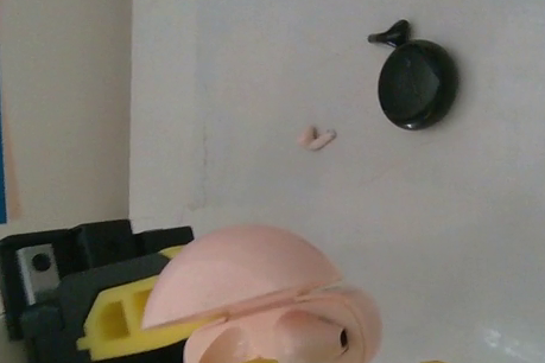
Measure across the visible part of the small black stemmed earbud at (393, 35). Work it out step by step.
Physical size ~ 2.1 cm
Edges: (378, 43), (410, 27)
Apparent size = sqrt((410 - 378)**2 + (43 - 27)**2) = 36 px
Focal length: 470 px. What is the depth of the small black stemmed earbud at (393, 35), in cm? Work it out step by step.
Distance = focal length * physical size / apparent size = 470 * 2.1 / 36 = 27.4 cm
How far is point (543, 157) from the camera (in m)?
0.226
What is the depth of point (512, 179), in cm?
23.8
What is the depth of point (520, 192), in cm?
23.5
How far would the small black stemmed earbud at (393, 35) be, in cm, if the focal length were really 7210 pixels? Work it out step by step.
Distance = focal length * physical size / apparent size = 7210 * 2.1 / 36 = 420.6 cm
